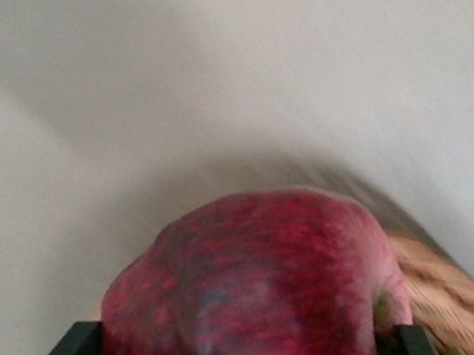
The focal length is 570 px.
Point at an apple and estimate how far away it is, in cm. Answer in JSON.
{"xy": [245, 321], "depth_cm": 11.8}
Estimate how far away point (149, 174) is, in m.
0.302
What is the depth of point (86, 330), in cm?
14.6
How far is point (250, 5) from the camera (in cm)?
28.2
